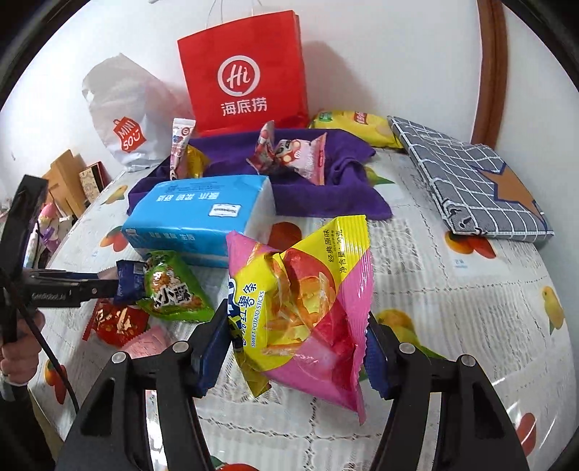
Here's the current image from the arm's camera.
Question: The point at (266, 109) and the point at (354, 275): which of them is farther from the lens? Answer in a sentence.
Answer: In this photo, of the point at (266, 109) and the point at (354, 275), the more distant one is the point at (266, 109).

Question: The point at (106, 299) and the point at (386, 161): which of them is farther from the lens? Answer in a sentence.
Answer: In this photo, of the point at (106, 299) and the point at (386, 161), the more distant one is the point at (386, 161).

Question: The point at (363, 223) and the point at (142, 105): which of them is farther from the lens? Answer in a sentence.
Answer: In this photo, of the point at (363, 223) and the point at (142, 105), the more distant one is the point at (142, 105).

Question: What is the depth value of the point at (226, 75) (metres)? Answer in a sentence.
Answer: The camera is separated from the point at (226, 75) by 0.307 m.

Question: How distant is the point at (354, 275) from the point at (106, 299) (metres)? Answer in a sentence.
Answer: The Euclidean distance from the point at (106, 299) to the point at (354, 275) measures 0.228 m.

